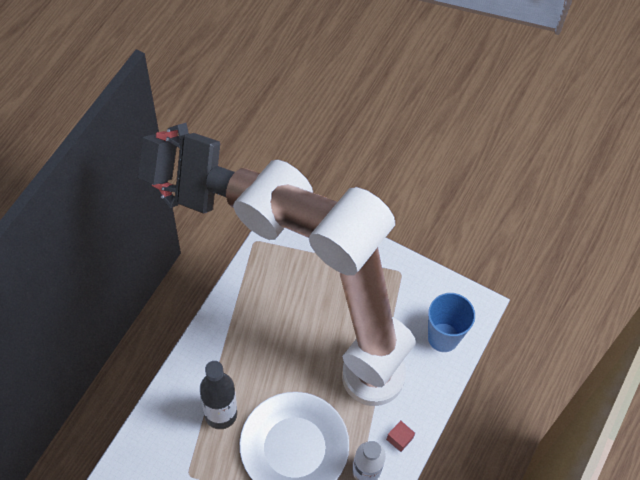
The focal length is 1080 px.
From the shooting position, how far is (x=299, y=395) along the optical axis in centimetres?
195.7

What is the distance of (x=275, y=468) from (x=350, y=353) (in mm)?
258

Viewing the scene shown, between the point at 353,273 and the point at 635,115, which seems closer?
the point at 353,273

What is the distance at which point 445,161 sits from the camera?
2.960m

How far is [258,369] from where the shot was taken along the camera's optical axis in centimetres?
200.0

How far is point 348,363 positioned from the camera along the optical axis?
1882 mm

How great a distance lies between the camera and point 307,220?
162.0cm

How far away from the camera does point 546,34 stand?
10.405 feet

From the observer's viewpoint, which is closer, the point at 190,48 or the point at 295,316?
the point at 295,316

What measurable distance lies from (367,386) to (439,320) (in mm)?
198

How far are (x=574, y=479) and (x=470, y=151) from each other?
152.1cm

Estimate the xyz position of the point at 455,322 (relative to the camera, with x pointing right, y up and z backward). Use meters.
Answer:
(0.255, -0.155, -2.030)

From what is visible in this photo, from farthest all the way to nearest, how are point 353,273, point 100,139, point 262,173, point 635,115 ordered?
point 635,115 → point 100,139 → point 262,173 → point 353,273

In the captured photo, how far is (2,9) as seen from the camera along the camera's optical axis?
10.323 ft

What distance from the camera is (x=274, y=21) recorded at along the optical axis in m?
3.160

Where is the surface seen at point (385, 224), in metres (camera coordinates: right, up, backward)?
(0.096, 0.023, -1.575)

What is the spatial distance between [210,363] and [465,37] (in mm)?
1718
